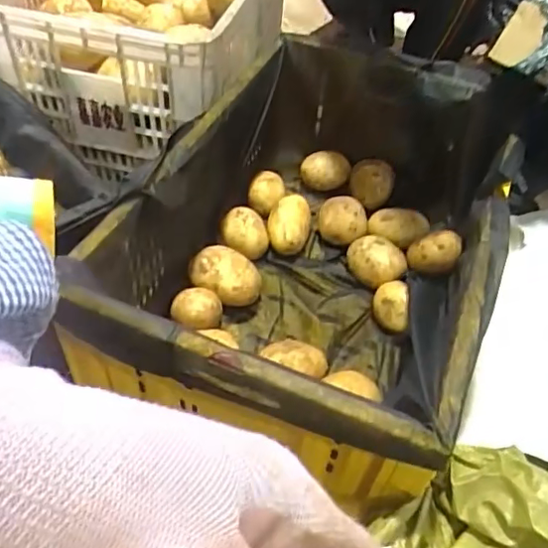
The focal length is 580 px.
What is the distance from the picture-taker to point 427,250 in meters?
0.800

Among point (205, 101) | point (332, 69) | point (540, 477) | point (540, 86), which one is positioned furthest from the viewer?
point (332, 69)

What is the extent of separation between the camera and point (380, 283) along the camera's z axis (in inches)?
32.47

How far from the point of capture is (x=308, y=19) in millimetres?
1590

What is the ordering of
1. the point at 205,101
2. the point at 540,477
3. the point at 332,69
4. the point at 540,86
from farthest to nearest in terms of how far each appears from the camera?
the point at 332,69 → the point at 205,101 → the point at 540,86 → the point at 540,477

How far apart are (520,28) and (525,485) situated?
0.600m

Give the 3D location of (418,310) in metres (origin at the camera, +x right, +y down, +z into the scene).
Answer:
(0.184, 0.046, 0.735)

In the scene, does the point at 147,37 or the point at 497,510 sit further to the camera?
the point at 147,37

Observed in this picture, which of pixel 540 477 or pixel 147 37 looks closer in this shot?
pixel 540 477

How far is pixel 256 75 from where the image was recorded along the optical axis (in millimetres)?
850

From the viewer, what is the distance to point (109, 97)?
0.822 meters

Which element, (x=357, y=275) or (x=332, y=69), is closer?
(x=357, y=275)

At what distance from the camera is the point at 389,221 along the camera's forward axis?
87.8 centimetres

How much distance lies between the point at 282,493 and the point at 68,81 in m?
0.817

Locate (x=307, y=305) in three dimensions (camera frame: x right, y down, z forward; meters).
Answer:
(0.048, 0.045, 0.830)

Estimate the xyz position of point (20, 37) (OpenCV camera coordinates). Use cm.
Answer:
(-34.3, -32.0, 77.9)

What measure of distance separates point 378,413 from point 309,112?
643mm

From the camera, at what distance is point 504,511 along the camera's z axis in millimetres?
505

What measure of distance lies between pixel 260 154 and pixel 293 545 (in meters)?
0.922

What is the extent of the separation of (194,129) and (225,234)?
0.166 m

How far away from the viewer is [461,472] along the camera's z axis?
0.539 metres

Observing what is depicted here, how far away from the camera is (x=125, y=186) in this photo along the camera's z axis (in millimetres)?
627

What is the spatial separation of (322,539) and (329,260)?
750 millimetres
